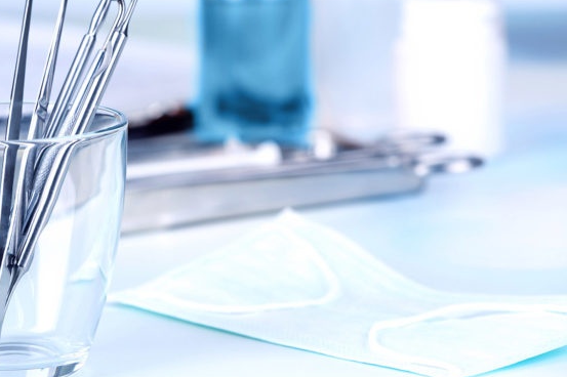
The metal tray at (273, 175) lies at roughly 91.9 cm from the camera.
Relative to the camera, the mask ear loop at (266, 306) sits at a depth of 74.6 cm.
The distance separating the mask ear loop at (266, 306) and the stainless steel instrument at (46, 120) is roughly 13.8 cm.
